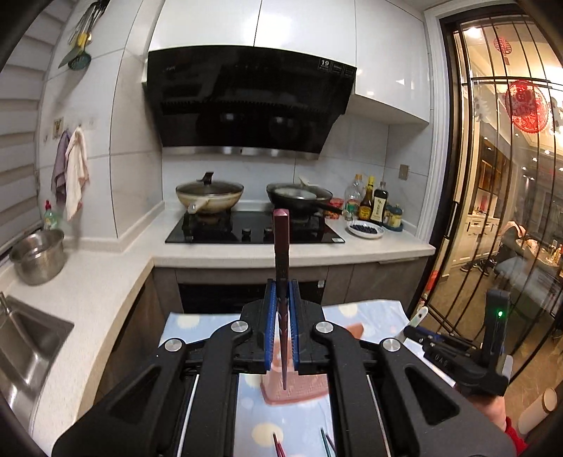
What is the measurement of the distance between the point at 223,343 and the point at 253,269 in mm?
724

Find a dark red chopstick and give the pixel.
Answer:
[282,253]

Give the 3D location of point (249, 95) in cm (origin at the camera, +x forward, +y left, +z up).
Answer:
(77.3, 13.4, 55.5)

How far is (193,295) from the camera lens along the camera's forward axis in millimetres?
771

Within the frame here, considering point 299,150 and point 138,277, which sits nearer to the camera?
point 138,277

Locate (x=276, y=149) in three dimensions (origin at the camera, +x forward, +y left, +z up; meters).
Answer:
(1.146, 0.032, 0.435)

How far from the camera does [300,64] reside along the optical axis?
27.38 inches

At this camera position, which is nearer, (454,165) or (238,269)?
(238,269)

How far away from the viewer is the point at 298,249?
0.844m

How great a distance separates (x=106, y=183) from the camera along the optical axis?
0.552 meters

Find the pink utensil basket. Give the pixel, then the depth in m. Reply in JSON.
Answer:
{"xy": [299, 392], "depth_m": 0.307}

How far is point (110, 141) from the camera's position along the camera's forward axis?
51.3 centimetres

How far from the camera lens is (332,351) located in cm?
6.4

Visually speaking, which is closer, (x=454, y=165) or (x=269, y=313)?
(x=269, y=313)

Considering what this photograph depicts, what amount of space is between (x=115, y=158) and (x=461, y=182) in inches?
61.99

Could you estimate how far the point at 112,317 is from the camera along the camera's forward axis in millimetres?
367

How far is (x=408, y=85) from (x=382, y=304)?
1.072 metres

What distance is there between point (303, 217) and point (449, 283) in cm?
226.6

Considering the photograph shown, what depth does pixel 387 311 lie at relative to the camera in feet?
1.948
